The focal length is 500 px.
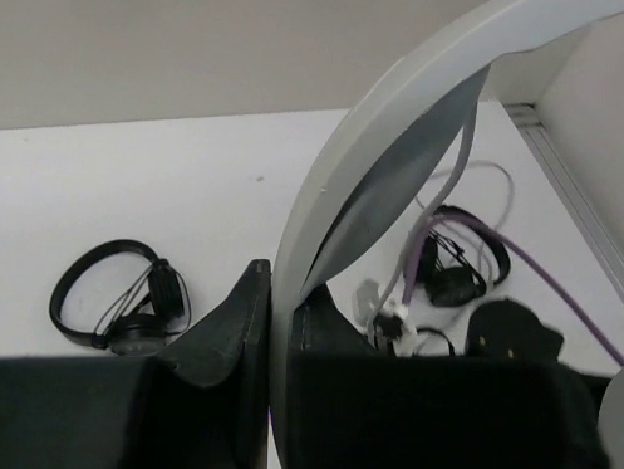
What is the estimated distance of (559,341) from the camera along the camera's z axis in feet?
1.230

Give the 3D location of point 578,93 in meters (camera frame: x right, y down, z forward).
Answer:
(0.507, -0.268, 0.928)

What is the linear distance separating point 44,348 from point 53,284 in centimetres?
8.7

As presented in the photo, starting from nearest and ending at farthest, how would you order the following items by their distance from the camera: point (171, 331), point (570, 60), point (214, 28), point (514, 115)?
point (171, 331) → point (214, 28) → point (570, 60) → point (514, 115)

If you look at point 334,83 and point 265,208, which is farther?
point 334,83

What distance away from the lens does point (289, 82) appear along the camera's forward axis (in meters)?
0.823

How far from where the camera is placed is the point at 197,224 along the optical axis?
2.398 ft

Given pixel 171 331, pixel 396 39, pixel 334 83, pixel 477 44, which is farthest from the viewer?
pixel 334 83

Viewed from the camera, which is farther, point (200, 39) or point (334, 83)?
point (334, 83)

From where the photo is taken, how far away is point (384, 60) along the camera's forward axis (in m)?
0.831

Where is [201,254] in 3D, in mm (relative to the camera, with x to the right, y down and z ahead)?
(-158, 28, 705)

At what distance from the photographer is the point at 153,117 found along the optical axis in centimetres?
81.9

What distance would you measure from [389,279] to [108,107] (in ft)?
1.702

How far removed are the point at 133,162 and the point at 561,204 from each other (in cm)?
73.3

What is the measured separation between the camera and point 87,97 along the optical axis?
2.467 ft

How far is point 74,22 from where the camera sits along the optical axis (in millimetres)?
641

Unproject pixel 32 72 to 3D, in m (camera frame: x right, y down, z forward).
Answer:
(-0.402, -0.232, 0.691)

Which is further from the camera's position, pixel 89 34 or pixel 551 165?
pixel 551 165

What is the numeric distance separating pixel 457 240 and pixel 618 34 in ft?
1.495

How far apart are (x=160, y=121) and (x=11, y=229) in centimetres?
28.5

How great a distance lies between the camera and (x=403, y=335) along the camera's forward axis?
430mm

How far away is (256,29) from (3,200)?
1.457ft

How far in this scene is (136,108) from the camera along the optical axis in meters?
0.795
